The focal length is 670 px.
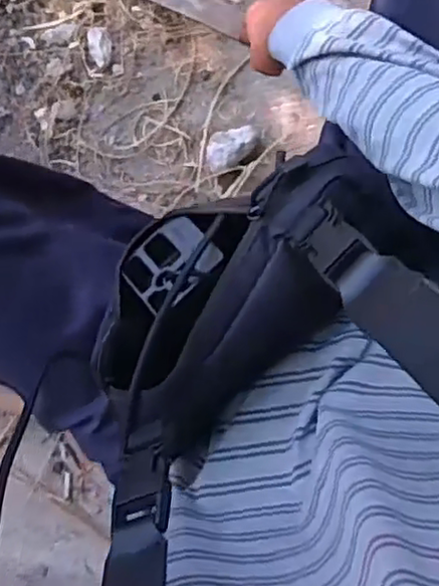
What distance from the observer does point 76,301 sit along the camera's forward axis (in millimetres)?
527

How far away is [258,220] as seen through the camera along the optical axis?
1.395 feet

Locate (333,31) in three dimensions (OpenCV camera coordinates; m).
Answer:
(0.089, -0.204, 0.507)

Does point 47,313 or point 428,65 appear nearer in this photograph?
point 428,65

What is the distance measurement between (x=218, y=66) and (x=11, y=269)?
512mm

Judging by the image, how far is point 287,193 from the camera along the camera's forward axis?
42.2cm

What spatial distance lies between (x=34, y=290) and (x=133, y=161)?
1.490 ft

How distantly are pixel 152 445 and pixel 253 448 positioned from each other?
101 millimetres

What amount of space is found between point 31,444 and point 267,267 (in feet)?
2.421

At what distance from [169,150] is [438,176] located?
1.854ft

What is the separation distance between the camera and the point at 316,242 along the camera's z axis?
0.389 meters

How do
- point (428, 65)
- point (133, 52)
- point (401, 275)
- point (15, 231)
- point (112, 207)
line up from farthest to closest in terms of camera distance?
point (133, 52), point (112, 207), point (15, 231), point (428, 65), point (401, 275)

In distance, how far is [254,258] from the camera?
0.423 m

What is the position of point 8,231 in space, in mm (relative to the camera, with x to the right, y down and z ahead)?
(-162, -47, 507)

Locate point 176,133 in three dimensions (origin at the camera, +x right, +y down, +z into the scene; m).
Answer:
(-0.060, -0.223, 0.916)

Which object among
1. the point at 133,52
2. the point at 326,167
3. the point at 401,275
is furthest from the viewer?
the point at 133,52

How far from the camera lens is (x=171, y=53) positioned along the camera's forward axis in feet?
2.942

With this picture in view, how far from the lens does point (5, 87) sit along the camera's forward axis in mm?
937

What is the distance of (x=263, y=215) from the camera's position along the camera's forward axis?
424mm

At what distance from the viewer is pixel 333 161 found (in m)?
0.420

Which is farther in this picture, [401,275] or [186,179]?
[186,179]

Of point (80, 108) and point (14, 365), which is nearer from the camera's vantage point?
point (14, 365)

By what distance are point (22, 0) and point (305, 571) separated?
32.05 inches
